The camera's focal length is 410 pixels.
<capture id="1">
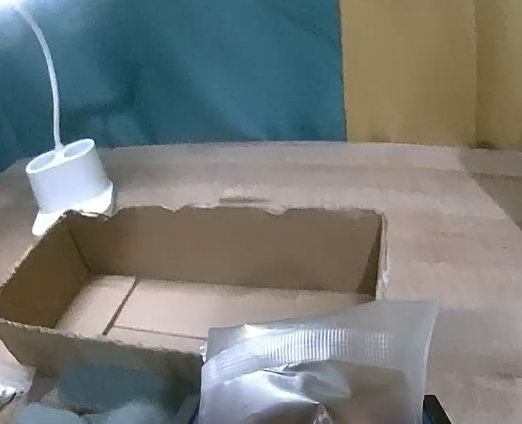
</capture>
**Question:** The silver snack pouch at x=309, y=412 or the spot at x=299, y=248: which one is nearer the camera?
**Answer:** the silver snack pouch at x=309, y=412

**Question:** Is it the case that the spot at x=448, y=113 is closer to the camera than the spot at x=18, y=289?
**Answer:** no

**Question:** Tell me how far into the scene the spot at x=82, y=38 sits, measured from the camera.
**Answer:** around 52.0 cm

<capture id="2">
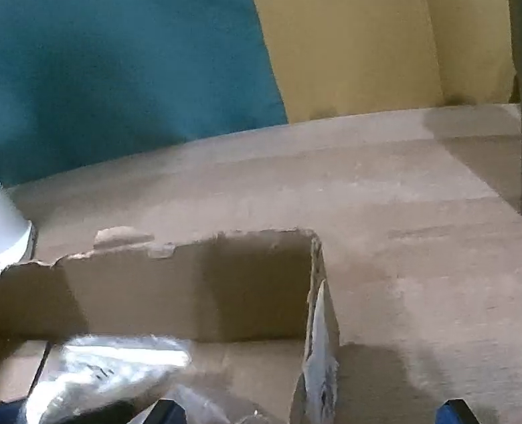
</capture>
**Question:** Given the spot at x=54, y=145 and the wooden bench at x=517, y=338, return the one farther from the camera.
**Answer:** the spot at x=54, y=145

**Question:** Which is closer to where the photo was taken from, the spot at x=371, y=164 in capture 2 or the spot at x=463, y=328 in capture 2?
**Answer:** the spot at x=463, y=328 in capture 2

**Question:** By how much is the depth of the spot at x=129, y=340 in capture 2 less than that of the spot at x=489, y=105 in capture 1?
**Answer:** 22.2 cm

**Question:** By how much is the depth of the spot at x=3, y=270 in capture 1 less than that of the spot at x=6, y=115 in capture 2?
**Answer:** 7.9 cm

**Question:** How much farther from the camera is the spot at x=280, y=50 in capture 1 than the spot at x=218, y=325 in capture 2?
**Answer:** 27.5 cm

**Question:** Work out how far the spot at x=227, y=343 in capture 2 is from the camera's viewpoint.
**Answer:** around 20.6 cm

